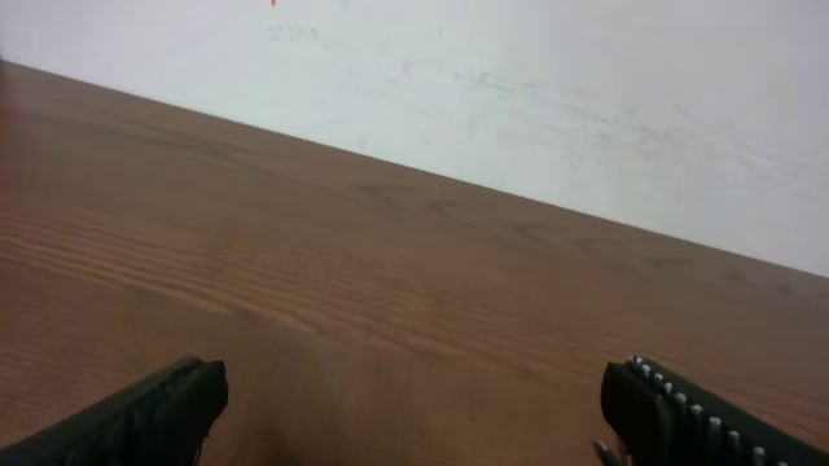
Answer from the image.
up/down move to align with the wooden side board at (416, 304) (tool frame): 0.15m down
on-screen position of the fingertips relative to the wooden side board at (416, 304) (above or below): below
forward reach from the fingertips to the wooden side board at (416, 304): 0.23m
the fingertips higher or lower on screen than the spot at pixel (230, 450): higher
